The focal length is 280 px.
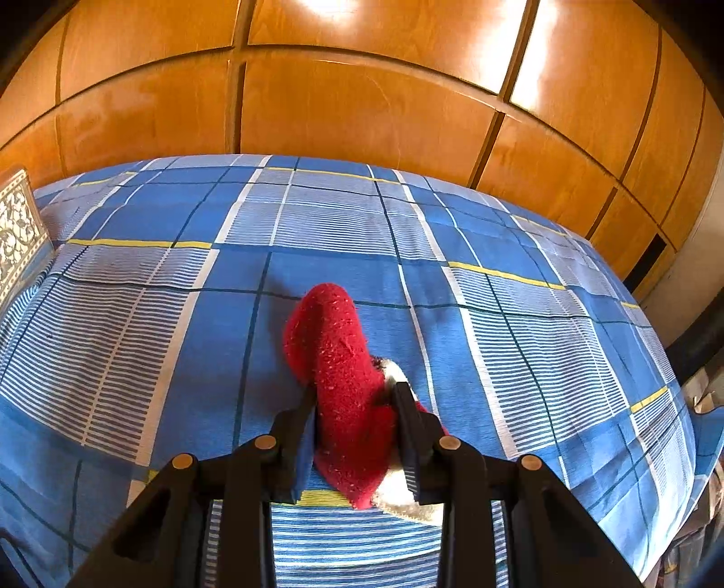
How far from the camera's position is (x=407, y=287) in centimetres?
18.8

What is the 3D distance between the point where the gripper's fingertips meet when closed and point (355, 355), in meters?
0.025

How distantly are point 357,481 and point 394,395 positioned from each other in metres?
0.038

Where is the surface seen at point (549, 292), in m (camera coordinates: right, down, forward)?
(0.196, -0.024, 0.232)

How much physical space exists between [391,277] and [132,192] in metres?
0.292

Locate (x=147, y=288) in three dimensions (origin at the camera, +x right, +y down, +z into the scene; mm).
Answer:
(-133, -18, 142)

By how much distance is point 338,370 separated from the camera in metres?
0.110

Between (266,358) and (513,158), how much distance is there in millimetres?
484

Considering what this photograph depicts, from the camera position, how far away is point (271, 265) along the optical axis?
177 millimetres

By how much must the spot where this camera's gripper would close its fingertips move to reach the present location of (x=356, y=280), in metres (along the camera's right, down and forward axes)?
(0.000, -0.060, 0.054)

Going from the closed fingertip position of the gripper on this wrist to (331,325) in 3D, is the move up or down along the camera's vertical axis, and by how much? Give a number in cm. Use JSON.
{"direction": "up", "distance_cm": 3.2}

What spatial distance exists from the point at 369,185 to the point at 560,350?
25.8 centimetres

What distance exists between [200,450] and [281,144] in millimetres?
392

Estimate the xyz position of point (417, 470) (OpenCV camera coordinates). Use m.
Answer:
(0.018, 0.044, 0.070)

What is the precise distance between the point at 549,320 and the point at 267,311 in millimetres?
225

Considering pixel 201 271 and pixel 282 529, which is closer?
pixel 282 529

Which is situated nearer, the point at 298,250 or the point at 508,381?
the point at 508,381

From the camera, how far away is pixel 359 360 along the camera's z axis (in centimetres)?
11.5

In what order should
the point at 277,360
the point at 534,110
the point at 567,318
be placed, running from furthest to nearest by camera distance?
1. the point at 534,110
2. the point at 567,318
3. the point at 277,360

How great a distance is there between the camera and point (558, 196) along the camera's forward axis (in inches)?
16.21

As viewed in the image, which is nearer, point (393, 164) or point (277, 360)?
point (277, 360)

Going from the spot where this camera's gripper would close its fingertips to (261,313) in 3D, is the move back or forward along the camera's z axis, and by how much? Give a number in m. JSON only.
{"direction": "forward", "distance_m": 0.021}

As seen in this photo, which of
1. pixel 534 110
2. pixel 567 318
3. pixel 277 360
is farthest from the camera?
pixel 534 110

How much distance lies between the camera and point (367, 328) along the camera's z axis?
0.157 metres

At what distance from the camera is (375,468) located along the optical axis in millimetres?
93

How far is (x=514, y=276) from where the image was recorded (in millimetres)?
233

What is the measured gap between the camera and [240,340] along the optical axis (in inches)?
5.34
